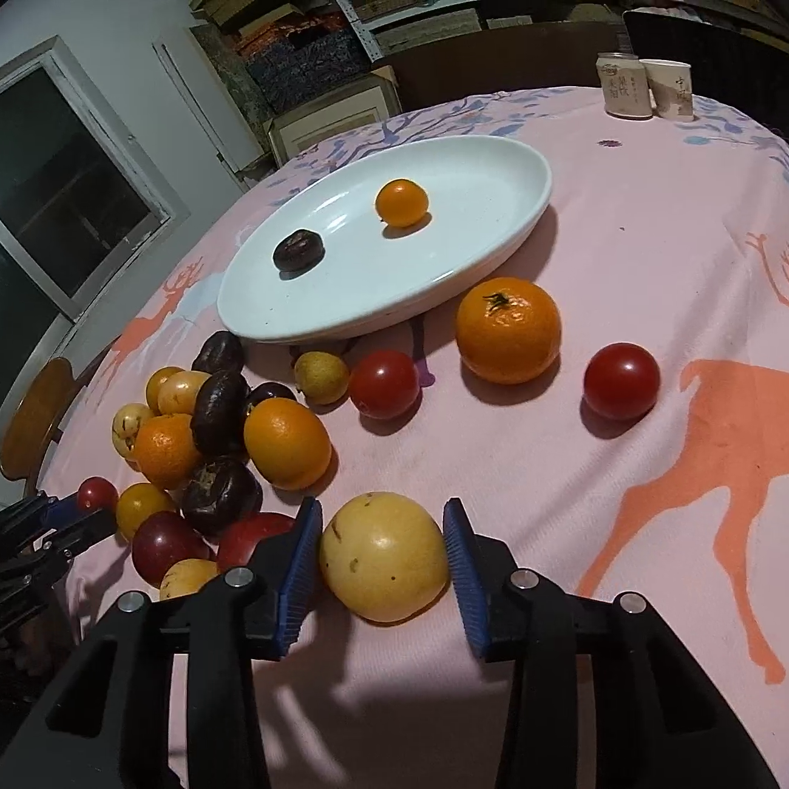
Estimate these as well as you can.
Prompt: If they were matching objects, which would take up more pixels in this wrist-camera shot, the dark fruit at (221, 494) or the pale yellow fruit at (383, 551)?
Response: the pale yellow fruit

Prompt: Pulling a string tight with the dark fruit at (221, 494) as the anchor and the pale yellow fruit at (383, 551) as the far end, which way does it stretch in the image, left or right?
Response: right

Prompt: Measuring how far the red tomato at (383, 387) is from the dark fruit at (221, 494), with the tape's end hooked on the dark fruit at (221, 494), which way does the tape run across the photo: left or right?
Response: right

